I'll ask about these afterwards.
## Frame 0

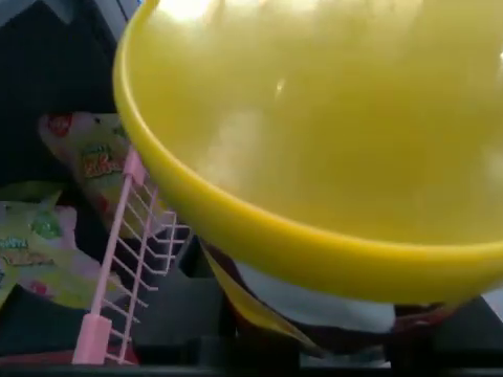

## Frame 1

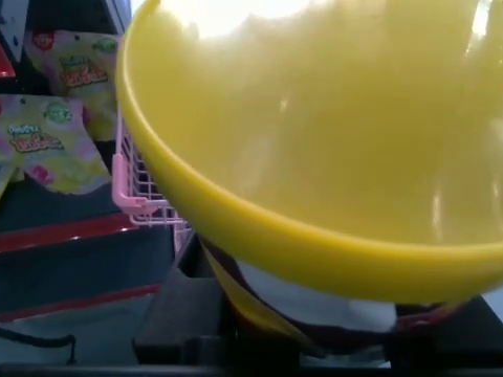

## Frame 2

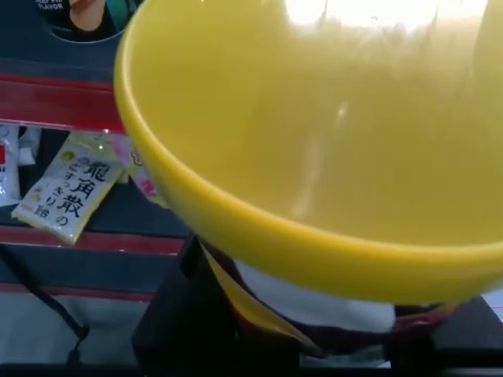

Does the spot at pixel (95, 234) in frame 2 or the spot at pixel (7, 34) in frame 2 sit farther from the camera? spot at pixel (95, 234) in frame 2
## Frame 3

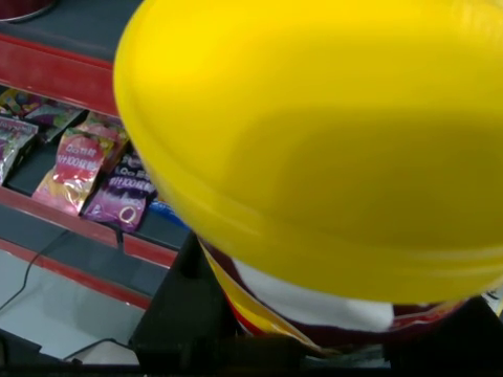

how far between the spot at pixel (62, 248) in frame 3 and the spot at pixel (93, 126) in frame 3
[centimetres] 49.9
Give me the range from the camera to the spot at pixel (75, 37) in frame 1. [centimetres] 60.4
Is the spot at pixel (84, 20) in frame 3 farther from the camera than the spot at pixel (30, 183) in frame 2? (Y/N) N.
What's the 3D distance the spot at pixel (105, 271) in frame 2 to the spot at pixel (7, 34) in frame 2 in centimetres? 83.7
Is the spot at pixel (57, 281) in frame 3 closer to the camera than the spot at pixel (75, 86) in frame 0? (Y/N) N.
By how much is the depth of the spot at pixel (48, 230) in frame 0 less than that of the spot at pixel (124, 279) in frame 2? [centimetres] 58.6
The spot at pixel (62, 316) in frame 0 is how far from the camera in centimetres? 52.6
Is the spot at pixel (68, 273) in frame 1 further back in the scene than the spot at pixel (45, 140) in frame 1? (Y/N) Y.
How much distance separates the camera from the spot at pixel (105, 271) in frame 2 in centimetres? 99.1
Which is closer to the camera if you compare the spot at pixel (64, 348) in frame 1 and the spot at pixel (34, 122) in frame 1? spot at pixel (34, 122) in frame 1
